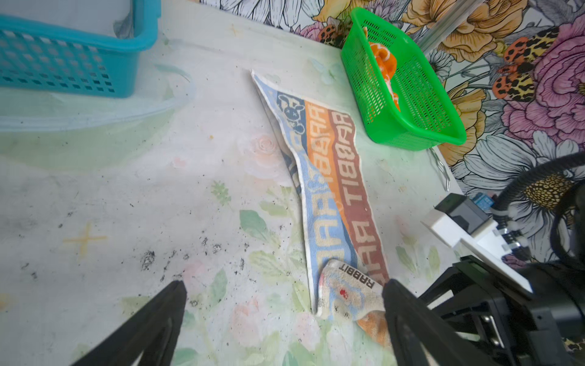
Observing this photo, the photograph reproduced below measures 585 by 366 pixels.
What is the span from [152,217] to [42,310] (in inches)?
4.05

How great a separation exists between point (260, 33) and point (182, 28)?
17.4cm

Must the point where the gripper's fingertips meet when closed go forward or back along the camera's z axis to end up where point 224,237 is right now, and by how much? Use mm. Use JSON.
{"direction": "forward", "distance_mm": 166}

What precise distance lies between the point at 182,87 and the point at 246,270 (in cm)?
27.4

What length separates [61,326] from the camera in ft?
0.57

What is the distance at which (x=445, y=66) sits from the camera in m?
0.67

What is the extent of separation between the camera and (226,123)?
0.33 m

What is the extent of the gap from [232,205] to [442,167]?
58.5 cm

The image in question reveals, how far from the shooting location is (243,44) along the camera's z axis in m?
0.43

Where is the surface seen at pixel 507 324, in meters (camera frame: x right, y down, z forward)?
(0.198, 0.123, 0.183)

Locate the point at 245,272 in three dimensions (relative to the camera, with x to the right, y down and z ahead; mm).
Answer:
(-49, 110, 253)

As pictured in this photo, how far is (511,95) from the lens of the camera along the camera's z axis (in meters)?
0.54

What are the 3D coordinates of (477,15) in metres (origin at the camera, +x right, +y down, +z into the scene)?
(0.560, -0.433, 0.594)

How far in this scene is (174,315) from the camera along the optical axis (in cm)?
8.7

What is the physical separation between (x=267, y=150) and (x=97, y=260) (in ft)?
0.79

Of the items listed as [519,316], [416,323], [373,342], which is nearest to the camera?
[416,323]

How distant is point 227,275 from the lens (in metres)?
0.24

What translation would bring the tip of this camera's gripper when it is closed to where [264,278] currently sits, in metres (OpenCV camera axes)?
(-0.025, 0.070, 0.166)

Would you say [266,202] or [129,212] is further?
[266,202]

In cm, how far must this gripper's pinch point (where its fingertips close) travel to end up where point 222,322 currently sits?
17.5

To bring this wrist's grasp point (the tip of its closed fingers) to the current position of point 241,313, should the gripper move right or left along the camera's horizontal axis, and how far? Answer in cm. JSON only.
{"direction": "left", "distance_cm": 4.9}

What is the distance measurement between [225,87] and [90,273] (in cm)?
29.7

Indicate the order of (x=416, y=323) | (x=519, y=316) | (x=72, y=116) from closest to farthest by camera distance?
(x=416, y=323) → (x=519, y=316) → (x=72, y=116)

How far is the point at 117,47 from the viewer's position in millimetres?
195

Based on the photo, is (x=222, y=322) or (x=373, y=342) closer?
(x=222, y=322)

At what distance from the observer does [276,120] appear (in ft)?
1.24
